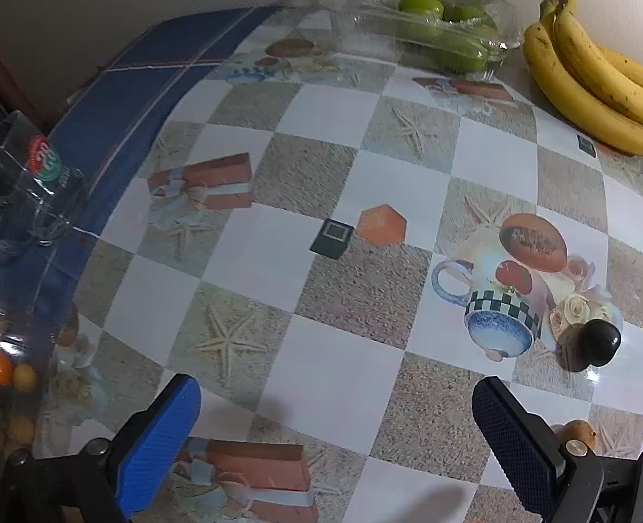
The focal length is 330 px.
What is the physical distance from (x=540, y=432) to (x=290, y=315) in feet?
0.47

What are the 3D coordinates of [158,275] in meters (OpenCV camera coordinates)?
(-0.113, 0.009, 0.208)

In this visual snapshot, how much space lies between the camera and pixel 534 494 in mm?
55

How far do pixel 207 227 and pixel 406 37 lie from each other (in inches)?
9.47

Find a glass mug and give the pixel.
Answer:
(25,182)

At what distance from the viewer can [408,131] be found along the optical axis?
0.23 meters

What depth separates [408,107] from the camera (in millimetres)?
234

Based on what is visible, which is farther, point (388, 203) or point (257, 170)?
point (257, 170)

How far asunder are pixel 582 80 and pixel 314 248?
288mm

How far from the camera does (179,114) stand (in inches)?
10.36

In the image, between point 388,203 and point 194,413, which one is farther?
point 388,203

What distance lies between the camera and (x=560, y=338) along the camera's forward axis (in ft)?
0.52

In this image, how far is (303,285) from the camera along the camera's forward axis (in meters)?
0.19

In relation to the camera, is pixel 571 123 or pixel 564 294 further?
pixel 571 123

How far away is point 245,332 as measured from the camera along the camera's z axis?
0.19m

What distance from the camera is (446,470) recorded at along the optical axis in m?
0.14

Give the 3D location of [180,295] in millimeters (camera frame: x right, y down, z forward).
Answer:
(-92, 21, 200)

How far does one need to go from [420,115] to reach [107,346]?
290 millimetres
